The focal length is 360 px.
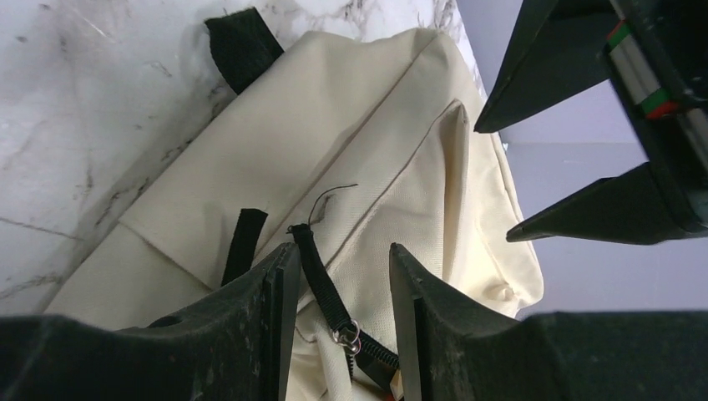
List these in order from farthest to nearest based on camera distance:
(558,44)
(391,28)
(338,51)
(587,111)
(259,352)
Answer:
(587,111)
(391,28)
(338,51)
(558,44)
(259,352)

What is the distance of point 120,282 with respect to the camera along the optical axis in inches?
5.05

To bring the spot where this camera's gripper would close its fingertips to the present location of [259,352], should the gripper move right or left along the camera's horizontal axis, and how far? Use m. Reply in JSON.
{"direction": "left", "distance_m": 0.018}

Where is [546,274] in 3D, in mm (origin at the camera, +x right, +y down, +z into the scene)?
(310, 117, 587)

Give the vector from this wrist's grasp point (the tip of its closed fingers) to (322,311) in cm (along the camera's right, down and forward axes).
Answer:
(-0.9, 2.8, 0.6)

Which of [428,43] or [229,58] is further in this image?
[428,43]

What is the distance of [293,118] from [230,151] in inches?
1.42

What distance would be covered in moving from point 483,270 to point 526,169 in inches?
17.48

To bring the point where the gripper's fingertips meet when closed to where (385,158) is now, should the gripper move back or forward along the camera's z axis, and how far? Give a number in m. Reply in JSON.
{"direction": "forward", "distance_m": 0.040}

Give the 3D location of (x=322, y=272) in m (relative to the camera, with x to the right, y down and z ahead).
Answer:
(-0.015, 0.031, 0.159)

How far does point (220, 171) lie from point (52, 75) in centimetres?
6.9

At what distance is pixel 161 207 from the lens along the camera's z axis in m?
0.141

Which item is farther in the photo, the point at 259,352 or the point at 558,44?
the point at 558,44

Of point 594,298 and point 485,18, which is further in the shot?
point 594,298

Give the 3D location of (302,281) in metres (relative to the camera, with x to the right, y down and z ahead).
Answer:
(-0.024, 0.035, 0.160)

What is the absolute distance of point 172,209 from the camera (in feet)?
0.468

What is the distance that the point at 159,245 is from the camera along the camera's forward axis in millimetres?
138

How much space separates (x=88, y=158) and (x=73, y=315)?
63mm

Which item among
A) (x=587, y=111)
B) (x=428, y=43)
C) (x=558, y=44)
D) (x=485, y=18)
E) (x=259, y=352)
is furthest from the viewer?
(x=587, y=111)

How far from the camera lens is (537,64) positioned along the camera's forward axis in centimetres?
14.7

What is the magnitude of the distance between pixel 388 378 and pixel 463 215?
9.7cm

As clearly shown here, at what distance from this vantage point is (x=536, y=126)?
0.665m

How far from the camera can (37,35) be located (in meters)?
0.130

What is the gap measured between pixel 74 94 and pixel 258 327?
0.124m

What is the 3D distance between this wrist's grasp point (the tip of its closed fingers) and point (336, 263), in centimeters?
2.3

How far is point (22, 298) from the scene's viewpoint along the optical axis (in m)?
0.133

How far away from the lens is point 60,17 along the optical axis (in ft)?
0.440
